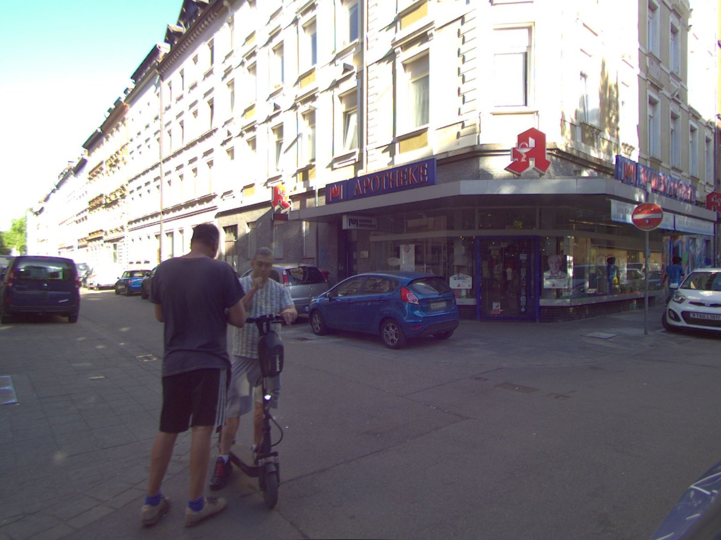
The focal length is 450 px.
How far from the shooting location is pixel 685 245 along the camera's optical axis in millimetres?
18967

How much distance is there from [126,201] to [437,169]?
115ft

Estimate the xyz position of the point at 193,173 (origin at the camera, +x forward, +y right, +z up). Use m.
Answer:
(27.25, -10.30, 5.76)

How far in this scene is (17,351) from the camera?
7860 millimetres

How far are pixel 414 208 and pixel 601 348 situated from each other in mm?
6332

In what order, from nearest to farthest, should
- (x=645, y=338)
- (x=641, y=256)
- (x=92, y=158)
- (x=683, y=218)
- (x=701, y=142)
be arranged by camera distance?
(x=645, y=338)
(x=683, y=218)
(x=641, y=256)
(x=701, y=142)
(x=92, y=158)

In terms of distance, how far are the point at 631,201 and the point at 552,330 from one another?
3.49 metres

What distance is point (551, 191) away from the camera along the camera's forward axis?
10.1m

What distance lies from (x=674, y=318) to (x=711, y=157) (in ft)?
54.6

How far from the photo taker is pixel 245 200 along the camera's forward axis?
70.2 feet

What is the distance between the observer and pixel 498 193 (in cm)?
1034

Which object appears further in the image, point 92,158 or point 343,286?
point 92,158

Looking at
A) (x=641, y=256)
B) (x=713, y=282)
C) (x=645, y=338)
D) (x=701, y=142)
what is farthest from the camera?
(x=701, y=142)

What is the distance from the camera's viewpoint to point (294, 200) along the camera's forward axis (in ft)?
59.9

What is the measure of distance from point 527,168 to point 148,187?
101 feet

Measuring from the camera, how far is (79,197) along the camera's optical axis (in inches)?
2267

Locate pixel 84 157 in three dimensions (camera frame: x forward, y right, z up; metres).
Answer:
(53.28, -33.66, 13.23)

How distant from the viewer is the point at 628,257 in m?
16.7

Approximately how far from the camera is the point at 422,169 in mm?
10973

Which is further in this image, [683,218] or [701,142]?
[701,142]

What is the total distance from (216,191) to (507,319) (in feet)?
58.1

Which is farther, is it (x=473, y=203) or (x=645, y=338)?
(x=473, y=203)

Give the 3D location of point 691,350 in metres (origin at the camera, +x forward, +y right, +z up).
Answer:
(8.18, 5.88, -1.38)
